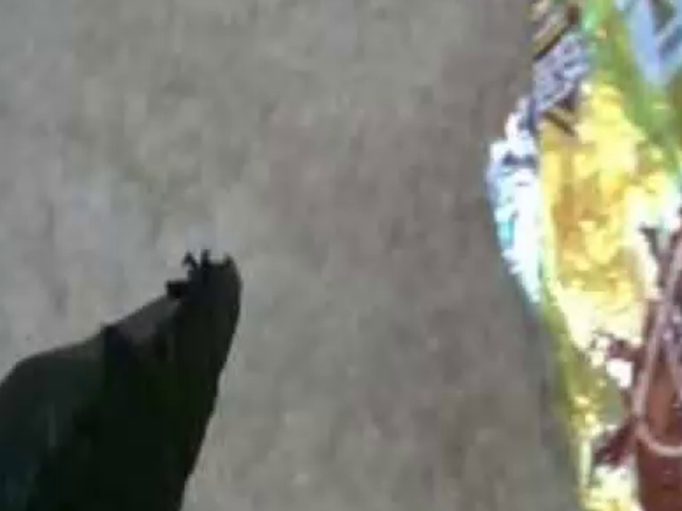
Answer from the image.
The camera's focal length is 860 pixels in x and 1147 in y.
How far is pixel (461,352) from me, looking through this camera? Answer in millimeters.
202 mm, roughly.

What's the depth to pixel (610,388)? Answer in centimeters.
18 cm, roughly.

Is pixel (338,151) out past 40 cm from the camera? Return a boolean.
false

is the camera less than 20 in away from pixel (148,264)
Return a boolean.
true

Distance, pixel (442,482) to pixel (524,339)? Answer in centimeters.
Straight line: 3 cm.

